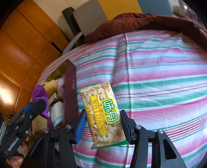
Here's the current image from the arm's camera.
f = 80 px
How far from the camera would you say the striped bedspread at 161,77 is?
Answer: 14.8 cm
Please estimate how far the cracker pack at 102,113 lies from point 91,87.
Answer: 4.2 cm
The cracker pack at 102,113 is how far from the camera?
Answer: 10.7 cm
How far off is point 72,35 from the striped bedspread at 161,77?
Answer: 151.7 cm
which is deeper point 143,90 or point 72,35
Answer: point 72,35
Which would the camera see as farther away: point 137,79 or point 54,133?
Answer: point 137,79
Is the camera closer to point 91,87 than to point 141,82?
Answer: yes
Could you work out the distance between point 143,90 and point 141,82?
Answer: 2.2 cm
